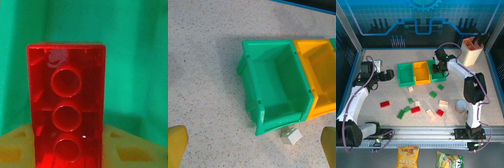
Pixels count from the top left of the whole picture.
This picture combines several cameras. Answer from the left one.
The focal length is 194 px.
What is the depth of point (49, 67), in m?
0.081
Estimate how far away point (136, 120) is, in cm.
17.2
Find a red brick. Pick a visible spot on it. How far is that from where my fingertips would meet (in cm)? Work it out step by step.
Where the fingertips would meet: pixel (69, 136), depth ≈ 9.3 cm
Red brick: pixel (66, 109), depth ≈ 8.5 cm
Forward = object depth - fingertip depth = 8.5 - 9.3 = -0.8 cm
Right of the fingertips ≈ -0.1 cm
Down from the fingertips ≈ -1.5 cm
Total distance = √(forward² + right² + down²) = √((-0.8)² + (-0.1)² + (-1.5)²) = 1.7 cm
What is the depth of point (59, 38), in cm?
17.7
